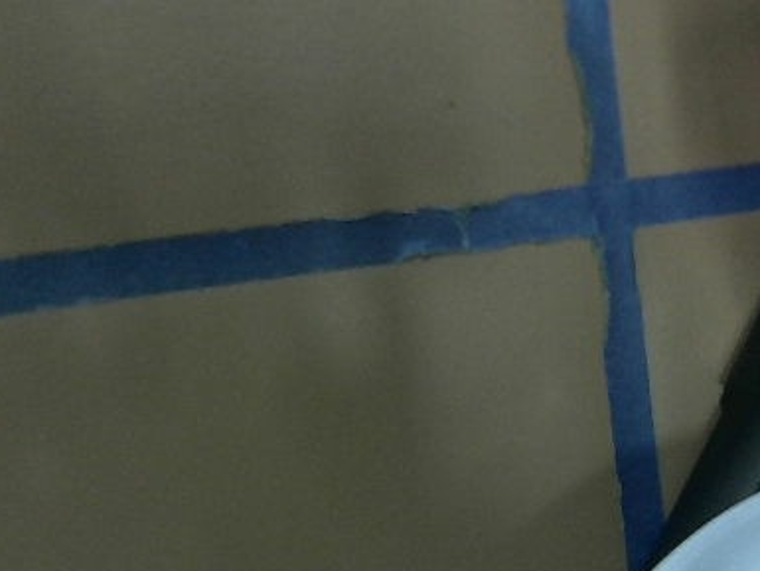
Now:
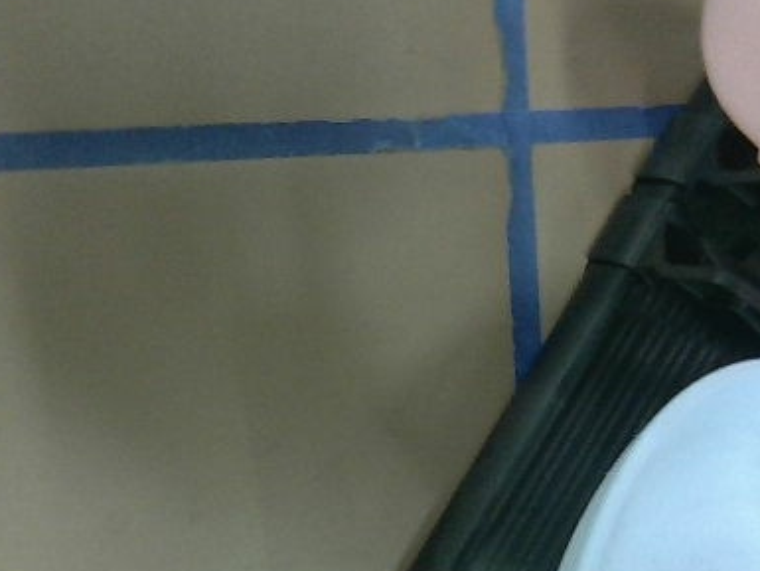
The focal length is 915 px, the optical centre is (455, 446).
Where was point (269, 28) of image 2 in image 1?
[231, 87]
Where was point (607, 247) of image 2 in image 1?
[756, 372]
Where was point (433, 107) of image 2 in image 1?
[486, 186]
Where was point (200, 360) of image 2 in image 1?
out of view
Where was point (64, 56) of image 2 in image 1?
out of view
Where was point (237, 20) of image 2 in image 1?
[181, 78]
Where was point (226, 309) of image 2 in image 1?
[190, 515]
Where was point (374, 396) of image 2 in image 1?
out of view
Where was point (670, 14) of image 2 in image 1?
out of view
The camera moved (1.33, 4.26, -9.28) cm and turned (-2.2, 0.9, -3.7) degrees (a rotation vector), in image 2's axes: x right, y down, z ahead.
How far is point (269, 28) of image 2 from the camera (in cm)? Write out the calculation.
Same point in image 1: (231, 87)
Lens distortion: small
With the camera's turn undone = (231, 87) rotated by (2.2, -0.9, 3.7) degrees = (237, 30)
Disparity in x = 237 − 269 = -32 px
Pixels from centre = 237 − 455 = -218 px
Depth = (focal length × move right − pixels from centre × move ahead) / disparity = (915 × 1.33 − (-218) × (-9.28)) / (-32) = (1216.95 − 2023.04) / (-32) = -806.09 / (-32) = 25.2 cm
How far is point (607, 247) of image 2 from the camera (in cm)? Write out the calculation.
Same point in image 1: (756, 372)
Lens distortion: small
With the camera's turn undone = (756, 372) rotated by (2.2, -0.9, 3.7) degrees = (746, 356)
Disparity in x = 746 − 607 = 139 px
Pixels from centre = 746 − 455 = 291 px
Depth = (focal length × move right − pixels from centre × move ahead) / disparity = (915 × 1.33 − 291 × (-9.28)) / 139 = (1216.95 − (-2700.48)) / 139 = 3917.43 / 139 = 28.2 cm
